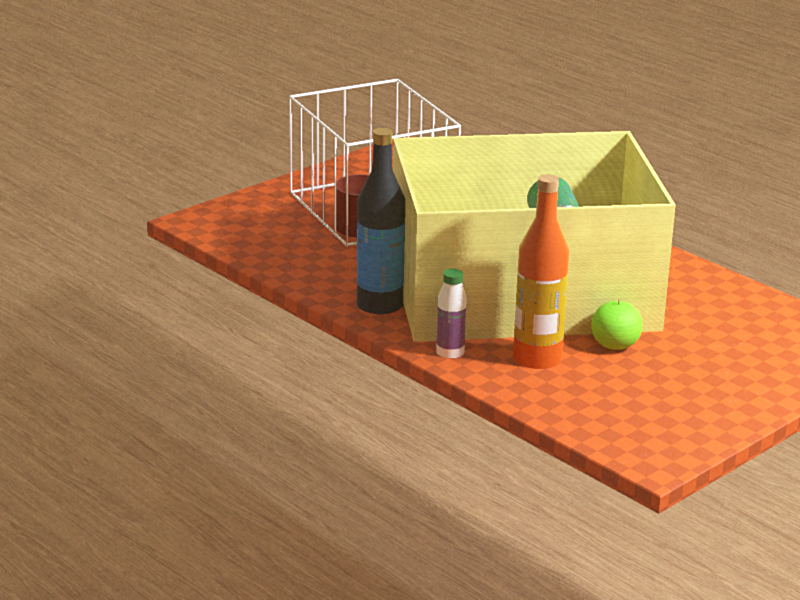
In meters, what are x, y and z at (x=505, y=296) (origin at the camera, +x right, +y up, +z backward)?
(0.164, 0.005, -2.819)

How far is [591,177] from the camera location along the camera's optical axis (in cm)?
307.0

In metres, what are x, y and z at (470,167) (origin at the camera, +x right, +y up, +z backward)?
(0.118, 0.222, -3.034)

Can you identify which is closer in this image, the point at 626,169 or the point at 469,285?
the point at 469,285

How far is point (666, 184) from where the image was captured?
5.316 m

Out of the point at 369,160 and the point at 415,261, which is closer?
the point at 415,261

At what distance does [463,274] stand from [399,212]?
0.149m

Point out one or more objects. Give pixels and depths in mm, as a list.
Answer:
- bottle (541, 284): 2699 mm

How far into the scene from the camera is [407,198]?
9.332ft

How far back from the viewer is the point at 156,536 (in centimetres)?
368.6

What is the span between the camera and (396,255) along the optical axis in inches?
113.24

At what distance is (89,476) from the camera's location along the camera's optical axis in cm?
387.7

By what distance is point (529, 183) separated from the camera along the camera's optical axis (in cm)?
306.1

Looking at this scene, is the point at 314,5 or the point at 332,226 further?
the point at 314,5

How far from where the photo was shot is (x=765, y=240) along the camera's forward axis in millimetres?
4989

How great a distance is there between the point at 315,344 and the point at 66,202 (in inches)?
42.94

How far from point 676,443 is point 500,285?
399 millimetres

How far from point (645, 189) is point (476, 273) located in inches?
13.48
